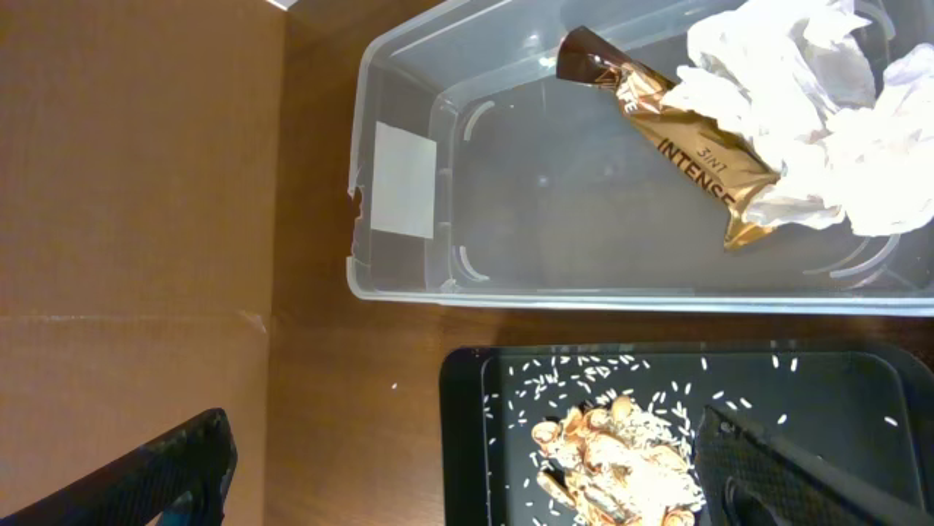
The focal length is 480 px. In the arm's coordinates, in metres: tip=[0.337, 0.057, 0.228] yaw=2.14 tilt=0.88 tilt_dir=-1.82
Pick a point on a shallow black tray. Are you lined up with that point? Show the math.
Shallow black tray: pixel (857, 382)
Where the gripper would land if it went straight down: (720, 369)
Offset right in the image ≈ 0.061 m
Offset up in the image ≈ -0.003 m
Image right, in the arm's axes = (cos(yaw), sin(yaw)) = (cos(2.14), sin(2.14)) = (-0.539, 0.842)
Image up, in the arm's axes = (-sin(yaw), cos(yaw)) = (-0.842, -0.539)
Move = offset right × image right + offset up × image up = 0.061 × (-0.539, 0.842) + (-0.003) × (-0.842, -0.539) = (-0.030, 0.053) m
New position = tip + move = (0.337, 0.057) + (-0.030, 0.053) = (0.307, 0.110) m
Distance to move = √((-0.030)² + 0.053²) = 0.061 m
Lined up (within 0.02 m)? 0.061 ≥ 0.02, so no
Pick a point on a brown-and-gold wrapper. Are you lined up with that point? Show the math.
Brown-and-gold wrapper: pixel (705, 151)
Where the gripper would land if it went straight down: (720, 369)
Offset right in the image ≈ 0.006 m (measured in the arm's xy plane; from this camera angle, the point appears left of the landing spot)
Offset up in the image ≈ 0.119 m
Image right, in the arm's axes = (cos(yaw), sin(yaw)) = (cos(2.14), sin(2.14)) = (-0.539, 0.842)
Image up, in the arm's axes = (-sin(yaw), cos(yaw)) = (-0.842, -0.539)
Move = offset right × image right + offset up × image up = 0.006 × (-0.539, 0.842) + 0.119 × (-0.842, -0.539) = (-0.103, -0.059) m
New position = tip + move = (0.337, 0.057) + (-0.103, -0.059) = (0.234, -0.002) m
Distance to move = √((-0.103)² + (-0.059)²) = 0.119 m
Lined up (within 0.02 m)? 0.119 ≥ 0.02, so no
